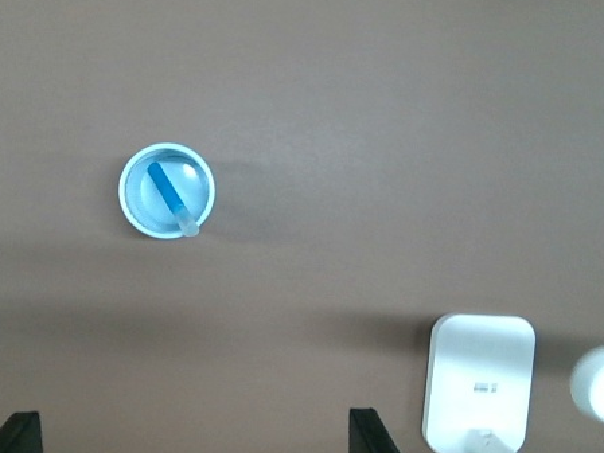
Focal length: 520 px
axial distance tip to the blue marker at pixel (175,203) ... 0.345 metres
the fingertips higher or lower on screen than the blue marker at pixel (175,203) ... lower
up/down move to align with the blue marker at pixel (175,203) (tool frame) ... up 0.045 metres
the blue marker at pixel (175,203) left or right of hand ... left
